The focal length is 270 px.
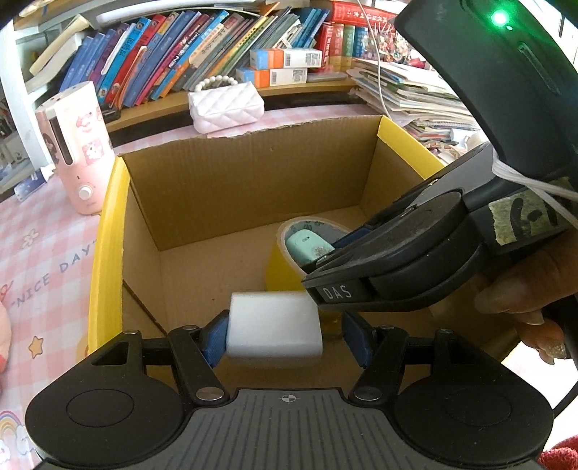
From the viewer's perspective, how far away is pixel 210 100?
1.282 ft

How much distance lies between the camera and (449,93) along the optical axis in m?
0.36

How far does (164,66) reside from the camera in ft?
1.31

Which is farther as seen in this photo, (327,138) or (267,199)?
(267,199)

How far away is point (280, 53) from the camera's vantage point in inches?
17.07

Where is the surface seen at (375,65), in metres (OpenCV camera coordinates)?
(0.165, -0.360, 0.420)

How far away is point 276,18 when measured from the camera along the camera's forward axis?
0.41 m

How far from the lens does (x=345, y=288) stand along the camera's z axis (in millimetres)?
99

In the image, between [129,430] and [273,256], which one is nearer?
[129,430]

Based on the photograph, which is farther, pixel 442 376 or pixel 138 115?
pixel 138 115

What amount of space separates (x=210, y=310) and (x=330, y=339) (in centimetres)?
10.3

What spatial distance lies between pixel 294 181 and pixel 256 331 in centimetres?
16.2

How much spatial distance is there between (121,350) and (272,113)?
50.2 centimetres

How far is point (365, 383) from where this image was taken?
0.07 m

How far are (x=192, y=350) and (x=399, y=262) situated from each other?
7.1cm

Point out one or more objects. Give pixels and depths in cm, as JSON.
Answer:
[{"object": "tape roll", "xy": [289, 268], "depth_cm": 18.0}, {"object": "white block", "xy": [275, 327], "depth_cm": 12.9}, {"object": "cardboard box", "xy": [249, 181], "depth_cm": 23.2}]

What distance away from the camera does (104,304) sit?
0.329 ft

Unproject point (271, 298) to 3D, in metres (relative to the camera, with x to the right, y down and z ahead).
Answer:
(-0.010, 0.025, 0.139)
